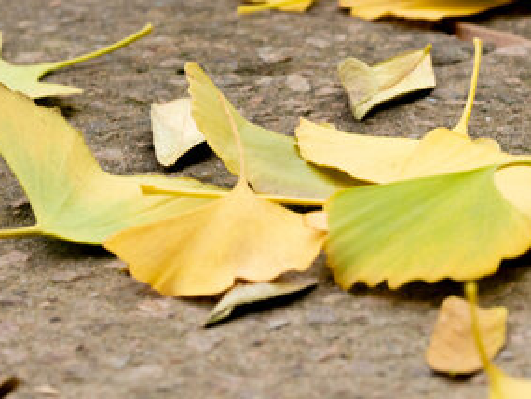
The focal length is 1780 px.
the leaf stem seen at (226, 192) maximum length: 5 cm
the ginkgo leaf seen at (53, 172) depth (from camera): 45 cm
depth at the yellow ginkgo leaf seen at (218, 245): 43 cm
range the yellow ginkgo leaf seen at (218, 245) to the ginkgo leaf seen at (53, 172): 5 cm
